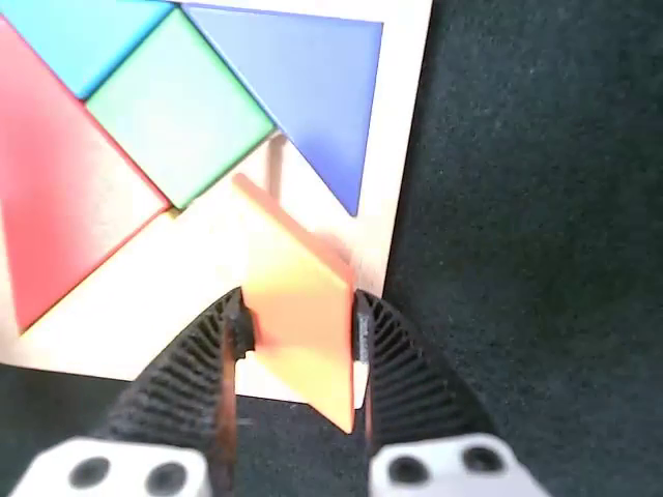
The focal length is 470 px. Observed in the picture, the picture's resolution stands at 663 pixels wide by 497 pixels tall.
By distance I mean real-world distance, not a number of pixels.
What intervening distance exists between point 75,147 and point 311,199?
0.065m

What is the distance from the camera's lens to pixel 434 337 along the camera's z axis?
146mm

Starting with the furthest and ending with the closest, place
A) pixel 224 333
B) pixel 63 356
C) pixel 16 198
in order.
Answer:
pixel 63 356 > pixel 16 198 > pixel 224 333

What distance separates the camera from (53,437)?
173 millimetres

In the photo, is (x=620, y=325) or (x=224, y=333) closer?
(x=224, y=333)

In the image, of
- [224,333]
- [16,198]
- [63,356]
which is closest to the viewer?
[224,333]

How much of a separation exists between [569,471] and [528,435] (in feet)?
0.072

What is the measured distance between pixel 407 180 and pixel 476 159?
0.061ft

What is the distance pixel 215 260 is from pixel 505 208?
83 mm

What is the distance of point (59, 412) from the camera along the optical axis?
0.553ft

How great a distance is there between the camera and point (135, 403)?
89 millimetres

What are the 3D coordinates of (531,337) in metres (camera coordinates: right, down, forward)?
(0.063, 0.029, 0.144)

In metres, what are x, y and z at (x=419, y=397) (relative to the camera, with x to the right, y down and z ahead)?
(0.018, 0.030, 0.092)

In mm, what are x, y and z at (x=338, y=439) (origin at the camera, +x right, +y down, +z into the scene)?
(4, 69, 164)

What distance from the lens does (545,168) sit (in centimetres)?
12.5

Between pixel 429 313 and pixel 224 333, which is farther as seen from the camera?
pixel 429 313

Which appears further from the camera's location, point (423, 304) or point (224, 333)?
point (423, 304)

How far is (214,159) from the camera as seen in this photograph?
12.5 cm

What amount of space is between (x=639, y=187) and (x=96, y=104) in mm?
144

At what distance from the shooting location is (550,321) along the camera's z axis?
0.464ft

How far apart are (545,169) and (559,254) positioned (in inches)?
1.00

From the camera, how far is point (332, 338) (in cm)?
11.8

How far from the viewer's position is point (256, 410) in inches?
6.37
